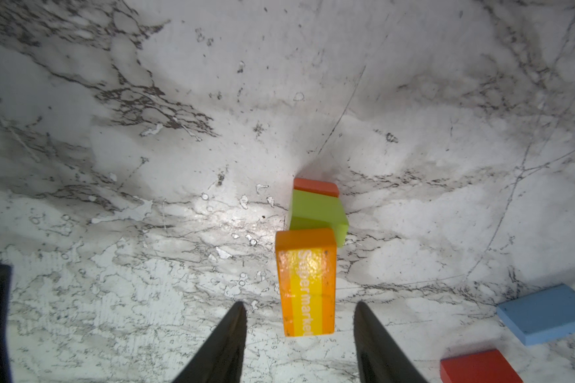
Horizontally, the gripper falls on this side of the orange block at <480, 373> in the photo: left
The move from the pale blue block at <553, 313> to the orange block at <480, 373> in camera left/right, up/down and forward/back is 3.3 centimeters left, 7.3 centimeters down and 3.3 centimeters forward.
